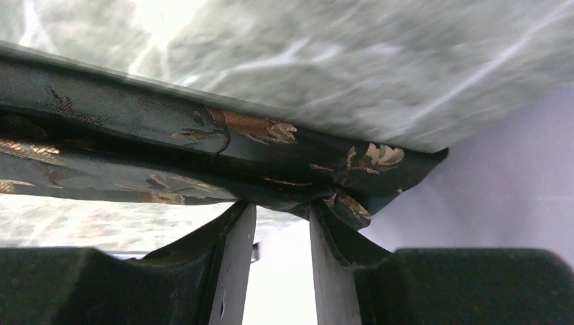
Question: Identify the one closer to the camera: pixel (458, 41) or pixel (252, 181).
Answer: pixel (458, 41)

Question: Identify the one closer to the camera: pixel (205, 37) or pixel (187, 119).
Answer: pixel (205, 37)

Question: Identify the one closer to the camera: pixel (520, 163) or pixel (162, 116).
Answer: pixel (162, 116)

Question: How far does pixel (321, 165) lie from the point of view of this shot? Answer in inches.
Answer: 4.6 inches

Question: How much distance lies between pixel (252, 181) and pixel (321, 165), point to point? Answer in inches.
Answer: 1.1 inches

